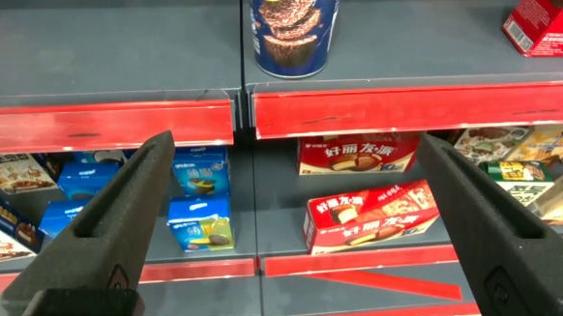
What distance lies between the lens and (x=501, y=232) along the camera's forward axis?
80 mm

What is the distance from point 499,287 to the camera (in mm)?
80

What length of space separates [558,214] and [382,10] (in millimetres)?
551

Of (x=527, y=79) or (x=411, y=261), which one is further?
(x=411, y=261)

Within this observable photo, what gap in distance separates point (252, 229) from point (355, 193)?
0.697 ft

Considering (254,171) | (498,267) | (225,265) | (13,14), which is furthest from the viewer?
(254,171)

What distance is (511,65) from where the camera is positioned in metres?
0.284

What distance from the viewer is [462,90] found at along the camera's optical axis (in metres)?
0.269

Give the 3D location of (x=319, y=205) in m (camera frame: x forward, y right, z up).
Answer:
(0.522, 0.062, -0.077)

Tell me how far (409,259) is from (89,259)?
0.638 m

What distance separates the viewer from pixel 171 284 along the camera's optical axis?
2.271 ft

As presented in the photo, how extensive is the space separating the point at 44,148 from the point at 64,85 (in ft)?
0.187

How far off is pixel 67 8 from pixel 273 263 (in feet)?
1.629

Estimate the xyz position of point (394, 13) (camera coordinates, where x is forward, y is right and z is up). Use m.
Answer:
(0.329, 0.118, 0.152)

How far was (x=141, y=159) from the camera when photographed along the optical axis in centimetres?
10.2

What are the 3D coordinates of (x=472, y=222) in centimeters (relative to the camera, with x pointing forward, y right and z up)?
(9.2, 5.5, -1.9)

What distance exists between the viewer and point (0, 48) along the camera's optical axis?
0.292m

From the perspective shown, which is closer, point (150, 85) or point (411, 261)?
point (150, 85)

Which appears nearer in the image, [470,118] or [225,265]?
[470,118]

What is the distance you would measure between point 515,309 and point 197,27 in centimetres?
32.3

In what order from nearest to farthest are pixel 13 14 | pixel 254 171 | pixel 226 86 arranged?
pixel 226 86 < pixel 13 14 < pixel 254 171

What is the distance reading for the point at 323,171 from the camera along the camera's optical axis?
0.680 m

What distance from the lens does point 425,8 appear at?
33.5cm
